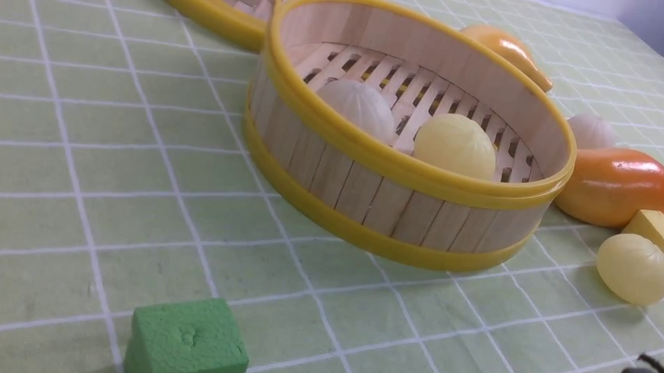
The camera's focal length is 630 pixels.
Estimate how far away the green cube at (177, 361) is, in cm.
25.3
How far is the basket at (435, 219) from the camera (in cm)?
37.7
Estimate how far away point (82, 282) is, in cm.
27.4
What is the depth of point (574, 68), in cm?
74.6
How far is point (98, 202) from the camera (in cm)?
30.9
